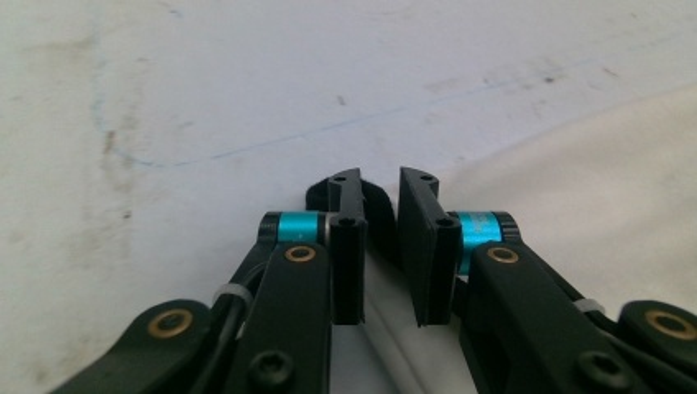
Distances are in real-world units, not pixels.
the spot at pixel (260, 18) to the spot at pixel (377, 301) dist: 146 mm
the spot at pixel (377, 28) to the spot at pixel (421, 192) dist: 115 mm
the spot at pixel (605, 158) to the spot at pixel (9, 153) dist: 219 mm
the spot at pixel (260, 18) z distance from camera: 172 mm
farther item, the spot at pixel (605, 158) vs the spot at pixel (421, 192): the spot at pixel (605, 158)
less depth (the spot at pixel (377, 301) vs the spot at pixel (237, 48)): the spot at pixel (377, 301)
